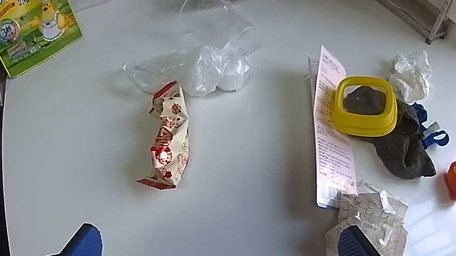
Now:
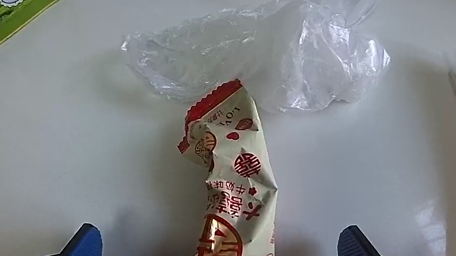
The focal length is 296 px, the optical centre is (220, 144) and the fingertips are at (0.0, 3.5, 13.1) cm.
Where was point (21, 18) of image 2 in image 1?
[53, 49]
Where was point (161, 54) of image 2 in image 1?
[142, 72]
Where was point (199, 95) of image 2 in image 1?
[159, 88]
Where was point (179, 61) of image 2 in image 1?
[150, 75]
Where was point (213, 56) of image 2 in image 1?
[166, 72]
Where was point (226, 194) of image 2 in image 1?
[167, 120]
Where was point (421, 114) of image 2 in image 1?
[276, 95]
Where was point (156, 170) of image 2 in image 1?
[138, 123]
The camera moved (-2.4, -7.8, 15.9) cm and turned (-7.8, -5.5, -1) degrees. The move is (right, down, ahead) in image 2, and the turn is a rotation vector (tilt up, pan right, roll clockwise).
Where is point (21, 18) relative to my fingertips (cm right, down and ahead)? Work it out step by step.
In image 1: (53, 49)
Lens distortion: too large to triangulate
Estimated depth ~ 20.0 cm
Right of the camera ~ -17.6 cm
Down from the camera ~ -11.2 cm
From the fingertips = (right, down, depth) - fingertips = (-17.6, -11.2, 20.0) - (0.0, 3.5, 13.1) = (-17.6, -14.7, 6.9) cm
Would the fingertips close on that exact spot? no
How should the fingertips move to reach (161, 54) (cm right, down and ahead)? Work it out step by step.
In image 1: (142, 72)
Lens distortion: too large to triangulate
Estimated depth ~ 15.6 cm
Right of the camera ~ -3.3 cm
Down from the camera ~ -5.0 cm
From the fingertips = (right, down, depth) - fingertips = (-3.3, -5.0, 15.6) - (0.0, 3.5, 13.1) = (-3.3, -8.5, 2.5) cm
Would the fingertips close on that exact spot? no
